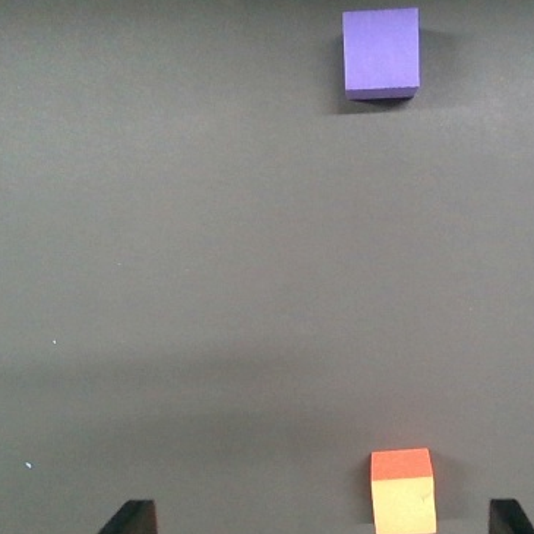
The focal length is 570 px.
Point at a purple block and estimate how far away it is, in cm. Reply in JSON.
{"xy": [379, 38], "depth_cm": 45.4}
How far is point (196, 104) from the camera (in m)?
0.527
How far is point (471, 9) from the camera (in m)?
0.498
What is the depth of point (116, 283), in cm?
57.1
